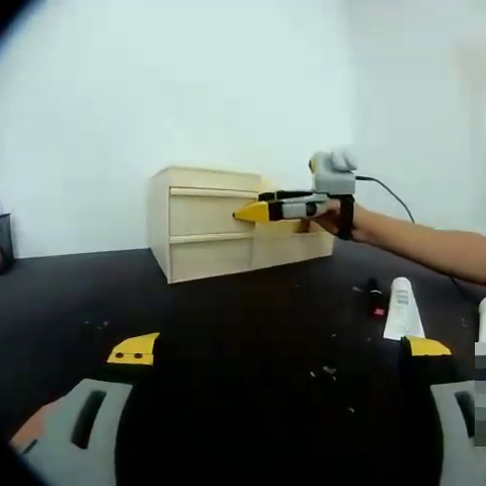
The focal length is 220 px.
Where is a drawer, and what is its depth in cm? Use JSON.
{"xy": [198, 212], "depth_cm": 25.9}
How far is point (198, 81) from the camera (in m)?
0.373
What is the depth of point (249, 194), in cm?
30.0
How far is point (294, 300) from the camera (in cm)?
24.3
